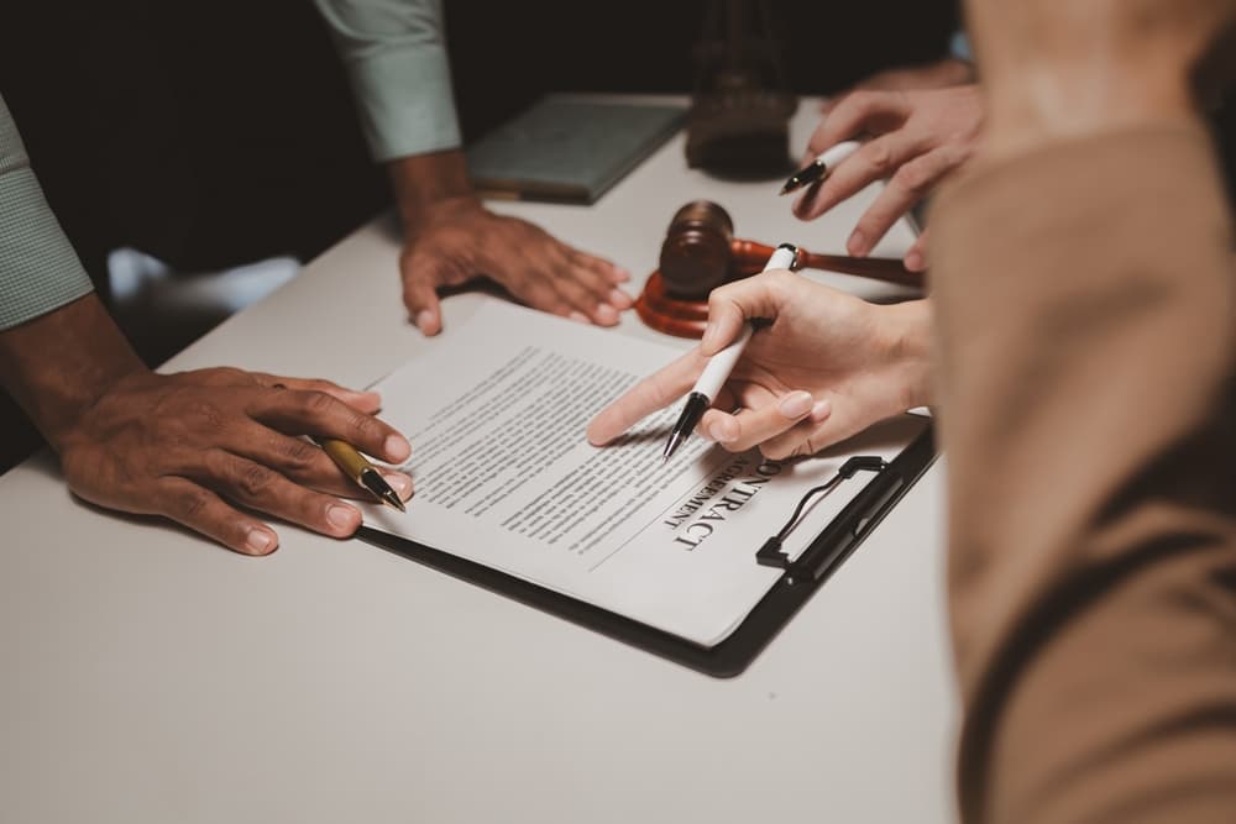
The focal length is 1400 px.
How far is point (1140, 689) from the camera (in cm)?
42.9
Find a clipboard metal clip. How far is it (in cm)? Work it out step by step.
Position in the image: (839, 525)
Edge pixels: (783, 568), (888, 468)
Size in pixels = sqrt((888 - 783)**2 + (568 - 468)**2) = 145 px
True size ~ 7.1 cm
Distance from the camera = focal length * true size / size in pixels = 1400 * 7.1 / 145 = 68.6 cm
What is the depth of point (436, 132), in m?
1.068
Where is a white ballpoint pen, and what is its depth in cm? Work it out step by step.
Position in the image: (721, 365)
Edge pixels: (664, 458), (792, 246)
Size in pixels = sqrt((792 - 664)**2 + (458 - 246)**2) = 248 px
True size ~ 13.0 cm
Distance from the camera = focal length * true size / size in pixels = 1400 * 13.0 / 248 = 73.4 cm
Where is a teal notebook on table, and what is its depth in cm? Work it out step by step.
Position in the image: (569, 150)
Edge pixels: (470, 172), (685, 115)
Size in pixels = sqrt((685 - 470)**2 + (172 - 115)**2) = 222 px
True size ~ 17.9 cm
Distance from the camera = focal length * true size / size in pixels = 1400 * 17.9 / 222 = 112.9 cm
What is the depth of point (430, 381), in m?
0.837
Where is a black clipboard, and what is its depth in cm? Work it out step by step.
Position in the image: (766, 607)
Edge pixels: (361, 538), (935, 458)
Size in pixels = sqrt((935 - 361)**2 + (538 - 458)**2) = 580 px
True size ~ 27.9 cm
Distance from the camera = focal length * true size / size in pixels = 1400 * 27.9 / 580 = 67.3 cm
